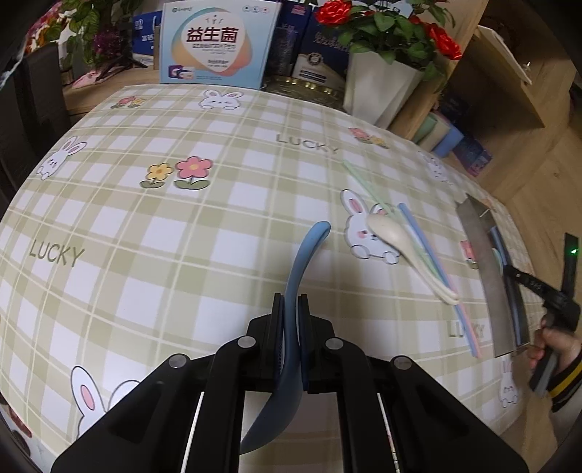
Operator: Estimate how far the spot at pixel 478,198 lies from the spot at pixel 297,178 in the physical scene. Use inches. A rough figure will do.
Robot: They're about 20 in apart.
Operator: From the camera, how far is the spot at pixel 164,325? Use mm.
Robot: Looks like 134 mm.
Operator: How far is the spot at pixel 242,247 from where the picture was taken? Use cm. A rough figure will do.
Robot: Looks like 18 cm.
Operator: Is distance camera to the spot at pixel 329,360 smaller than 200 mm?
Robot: Yes.
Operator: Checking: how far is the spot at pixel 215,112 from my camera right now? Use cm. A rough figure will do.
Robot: Close to 29 cm.
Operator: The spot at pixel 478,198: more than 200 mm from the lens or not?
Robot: Yes.
